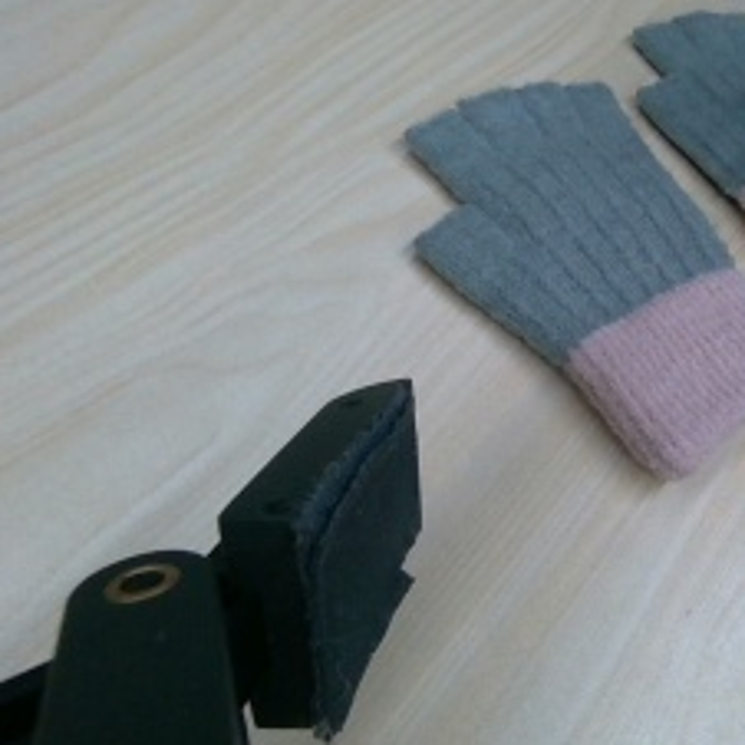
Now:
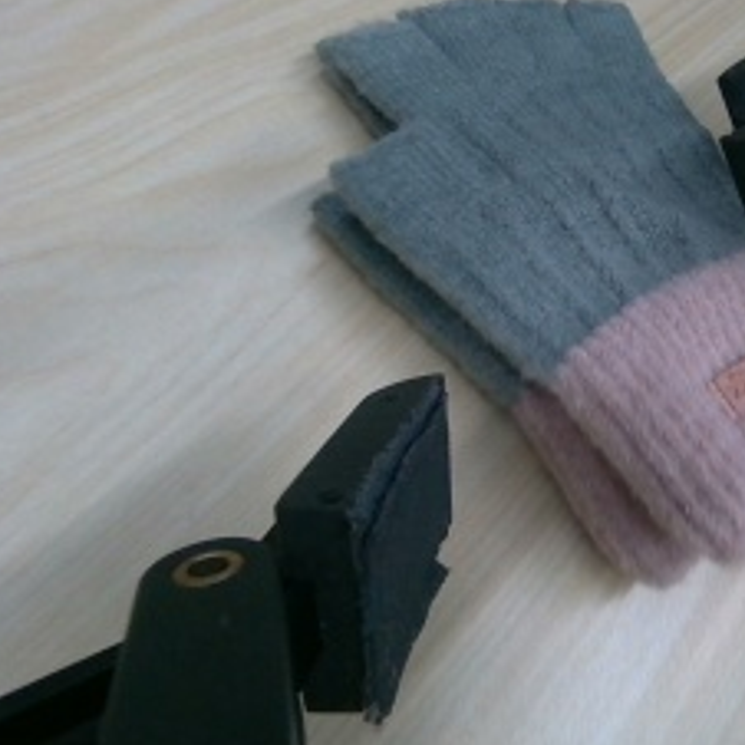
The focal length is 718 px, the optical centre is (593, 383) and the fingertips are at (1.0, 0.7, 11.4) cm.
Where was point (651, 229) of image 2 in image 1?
[635, 260]
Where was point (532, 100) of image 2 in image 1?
[548, 168]
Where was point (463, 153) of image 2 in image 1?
[500, 219]
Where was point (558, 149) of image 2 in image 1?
[568, 205]
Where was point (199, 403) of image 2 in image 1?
[358, 376]
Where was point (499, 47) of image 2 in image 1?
[522, 130]
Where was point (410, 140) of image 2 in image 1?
[463, 213]
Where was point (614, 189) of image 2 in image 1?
[609, 233]
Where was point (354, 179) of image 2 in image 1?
[429, 245]
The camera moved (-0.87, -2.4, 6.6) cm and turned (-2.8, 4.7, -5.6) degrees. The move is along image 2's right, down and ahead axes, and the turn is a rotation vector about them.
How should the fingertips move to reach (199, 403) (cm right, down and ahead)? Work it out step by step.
In image 1: (358, 376)
Lens distortion: small
With the camera's turn undone = (358, 376) rotated by (2.8, -4.7, 5.6) degrees = (294, 314)
Disparity in x = 294 - 199 = 95 px
Pixels from centre = 294 - 593 = -299 px
Depth = (focal length * move right - pixels from centre * move ahead) / disparity = (718 * (-0.87) - (-299) * 6.6) / 95 = (-624.66 - (-1973.4)) / 95 = 1348.74 / 95 = 14.2 cm
Right of the camera = (x - centre x) * depth / focal length = (199 - 593) * 14.2 / 718 = -7.8 cm
Down from the camera = (y - centre y) * depth / focal length = (403 - 383) * 14.2 / 718 = 0.4 cm
From the fingertips = (right, down, depth) - fingertips = (-7.8, 0.4, 14.2) - (1.0, 0.7, 11.4) = (-8.8, -0.3, 2.8) cm
Is that point where the fingertips would close? no
